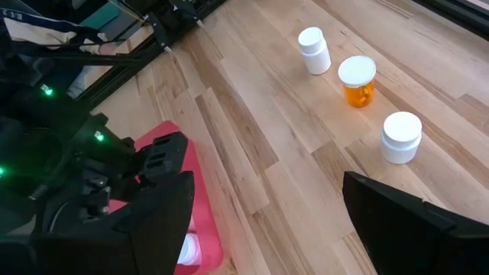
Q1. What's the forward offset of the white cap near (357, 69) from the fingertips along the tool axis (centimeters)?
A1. 23.1 centimeters.

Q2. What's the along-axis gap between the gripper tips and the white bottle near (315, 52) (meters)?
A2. 0.298 meters.

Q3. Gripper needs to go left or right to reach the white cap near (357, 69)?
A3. Right.

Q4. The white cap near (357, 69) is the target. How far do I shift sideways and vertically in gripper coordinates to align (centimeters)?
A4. Right by 12.8 centimeters, up by 2.6 centimeters.

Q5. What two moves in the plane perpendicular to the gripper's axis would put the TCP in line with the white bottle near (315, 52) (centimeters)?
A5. Right by 8.9 centimeters, up by 4.5 centimeters.

